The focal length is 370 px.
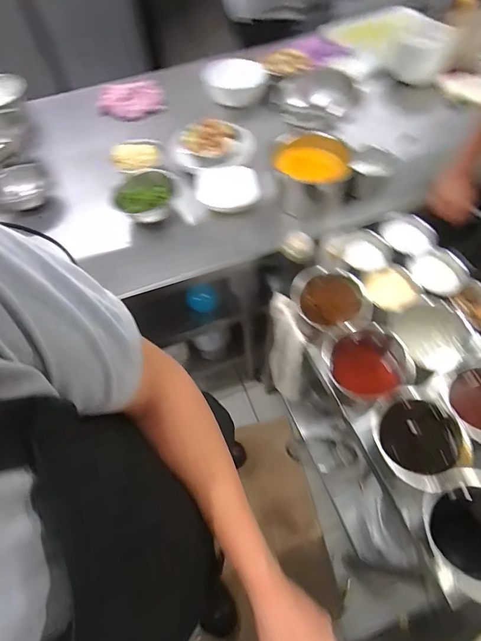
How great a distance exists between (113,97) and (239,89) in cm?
44.2

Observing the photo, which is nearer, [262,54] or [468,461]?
[468,461]

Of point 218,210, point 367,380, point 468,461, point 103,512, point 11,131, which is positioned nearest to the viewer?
point 103,512

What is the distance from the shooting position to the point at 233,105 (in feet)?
4.067

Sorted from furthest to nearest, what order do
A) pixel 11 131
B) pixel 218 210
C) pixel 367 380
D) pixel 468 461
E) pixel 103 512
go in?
pixel 11 131 > pixel 218 210 > pixel 367 380 > pixel 468 461 > pixel 103 512

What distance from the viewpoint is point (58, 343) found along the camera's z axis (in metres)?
0.204

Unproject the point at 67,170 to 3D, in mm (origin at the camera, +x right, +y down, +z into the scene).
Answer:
(-508, -440, 1080)

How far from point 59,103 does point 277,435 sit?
1.453 metres

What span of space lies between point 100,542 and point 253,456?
45.45 inches

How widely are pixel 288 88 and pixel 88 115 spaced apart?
0.689 metres

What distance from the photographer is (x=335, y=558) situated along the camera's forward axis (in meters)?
1.270

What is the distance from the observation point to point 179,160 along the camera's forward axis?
3.320ft

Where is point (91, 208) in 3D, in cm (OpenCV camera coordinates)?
(-39.9, -30.1, 98.7)

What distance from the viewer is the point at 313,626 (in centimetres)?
37.9

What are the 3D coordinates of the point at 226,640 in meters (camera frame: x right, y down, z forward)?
(-0.047, 1.036, 1.191)

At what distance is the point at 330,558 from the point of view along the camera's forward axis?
127.2 centimetres

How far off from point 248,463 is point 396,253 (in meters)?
0.977

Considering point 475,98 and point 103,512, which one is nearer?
point 103,512

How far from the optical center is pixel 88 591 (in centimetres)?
32.6

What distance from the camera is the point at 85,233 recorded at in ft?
3.118

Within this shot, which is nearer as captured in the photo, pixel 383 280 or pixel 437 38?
pixel 383 280

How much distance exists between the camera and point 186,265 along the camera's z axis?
3.275 feet

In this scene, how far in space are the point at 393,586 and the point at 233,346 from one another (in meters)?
0.927
